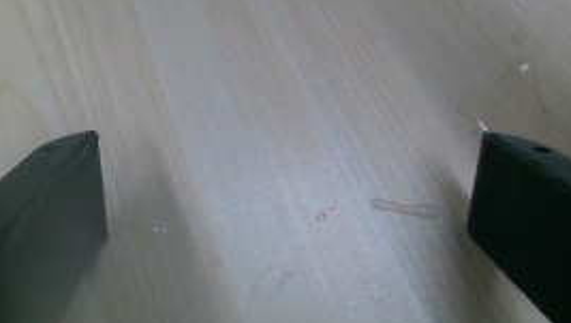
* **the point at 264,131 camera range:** 11 centimetres
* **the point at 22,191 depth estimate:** 7 centimetres
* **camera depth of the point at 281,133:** 11 centimetres
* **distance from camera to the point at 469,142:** 12 centimetres
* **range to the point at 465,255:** 10 centimetres
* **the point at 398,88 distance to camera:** 12 centimetres
